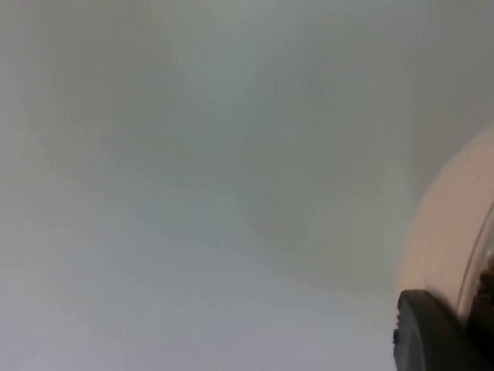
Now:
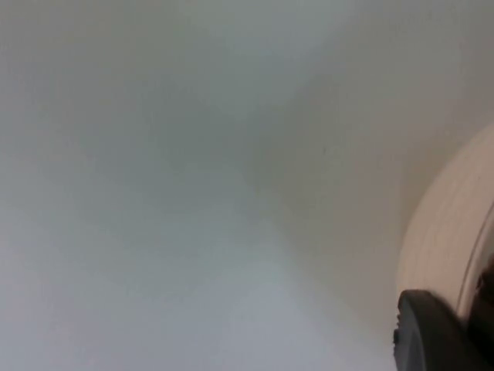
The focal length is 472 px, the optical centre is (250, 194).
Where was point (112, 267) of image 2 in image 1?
[22, 163]
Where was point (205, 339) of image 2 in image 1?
[110, 211]
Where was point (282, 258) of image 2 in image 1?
[157, 135]
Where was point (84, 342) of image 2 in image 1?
[15, 226]
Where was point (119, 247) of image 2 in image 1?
[23, 147]
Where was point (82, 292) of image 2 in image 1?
[4, 186]
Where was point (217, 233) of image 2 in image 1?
[98, 123]
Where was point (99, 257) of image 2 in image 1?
[10, 157]
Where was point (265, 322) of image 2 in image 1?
[156, 190]
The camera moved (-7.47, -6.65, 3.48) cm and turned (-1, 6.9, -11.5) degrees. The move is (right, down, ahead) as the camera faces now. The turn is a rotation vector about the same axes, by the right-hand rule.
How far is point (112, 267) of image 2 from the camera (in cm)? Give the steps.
In image 1: (22, 163)
Lens distortion: small
With the camera's turn undone = (22, 163) rotated by (1, -6.9, 11.5) degrees = (-40, 98)
Disparity in y = 98 - 267 = -169 px
Pixels from centre = 98 - 194 = -96 px
Depth = (focal length * move down - pixels from centre * move ahead) / disparity = (472 * (-6.65) - (-96) * 3.48) / (-169) = (-3138.8 - (-334.08)) / (-169) = -2804.72 / (-169) = 16.6 cm
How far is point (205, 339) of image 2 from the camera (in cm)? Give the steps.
In image 1: (110, 211)
Lens distortion: small
With the camera's turn undone = (110, 211) rotated by (1, -6.9, 11.5) degrees = (46, 168)
Disparity in y = 168 - 339 = -171 px
Pixels from centre = 168 - 194 = -26 px
Depth = (focal length * move down - pixels from centre * move ahead) / disparity = (472 * (-6.65) - (-26) * 3.48) / (-171) = (-3138.8 - (-90.48)) / (-171) = -3048.32 / (-171) = 17.8 cm
